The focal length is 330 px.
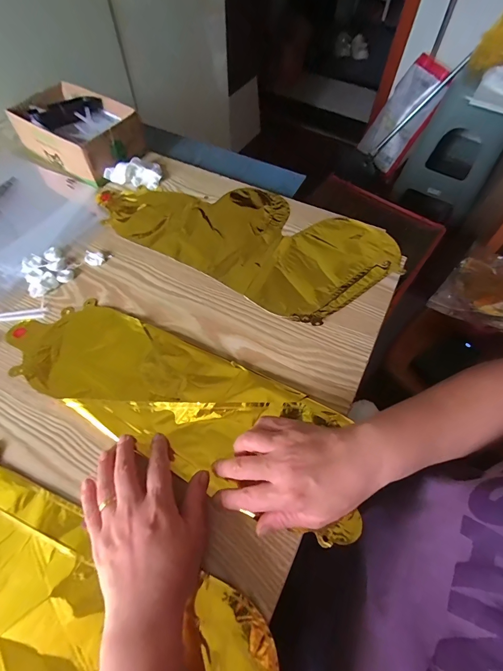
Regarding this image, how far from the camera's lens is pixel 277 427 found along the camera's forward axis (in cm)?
30.6

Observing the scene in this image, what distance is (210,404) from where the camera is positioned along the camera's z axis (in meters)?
0.358

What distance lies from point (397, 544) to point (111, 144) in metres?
0.651

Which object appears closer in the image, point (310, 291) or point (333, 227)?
point (310, 291)

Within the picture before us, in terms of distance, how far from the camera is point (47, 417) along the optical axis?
1.183 feet

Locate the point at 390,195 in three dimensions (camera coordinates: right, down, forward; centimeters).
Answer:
(76.2, -76.6, 180.2)

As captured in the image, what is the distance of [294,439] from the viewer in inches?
11.51

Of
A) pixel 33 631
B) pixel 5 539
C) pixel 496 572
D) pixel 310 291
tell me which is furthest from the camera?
pixel 310 291

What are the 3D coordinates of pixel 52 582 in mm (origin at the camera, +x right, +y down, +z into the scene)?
(-168, 209, 278)

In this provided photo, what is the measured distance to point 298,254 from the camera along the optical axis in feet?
1.555

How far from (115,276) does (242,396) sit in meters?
0.253

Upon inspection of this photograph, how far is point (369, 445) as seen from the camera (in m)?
0.287

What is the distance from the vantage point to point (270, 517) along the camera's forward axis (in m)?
0.290

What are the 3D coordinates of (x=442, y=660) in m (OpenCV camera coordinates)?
(0.106, 0.181, 0.183)

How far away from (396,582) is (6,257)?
23.81 inches

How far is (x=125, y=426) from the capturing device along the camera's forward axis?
352 millimetres

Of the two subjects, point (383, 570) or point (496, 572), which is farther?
point (383, 570)

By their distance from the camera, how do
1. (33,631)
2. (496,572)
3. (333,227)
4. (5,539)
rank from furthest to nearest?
(333,227) → (5,539) → (33,631) → (496,572)

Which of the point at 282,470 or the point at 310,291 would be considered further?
the point at 310,291

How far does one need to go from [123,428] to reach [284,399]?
0.577 feet

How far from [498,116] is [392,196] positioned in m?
0.525

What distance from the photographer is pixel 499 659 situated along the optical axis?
0.167 meters

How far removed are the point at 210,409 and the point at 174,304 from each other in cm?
15.7
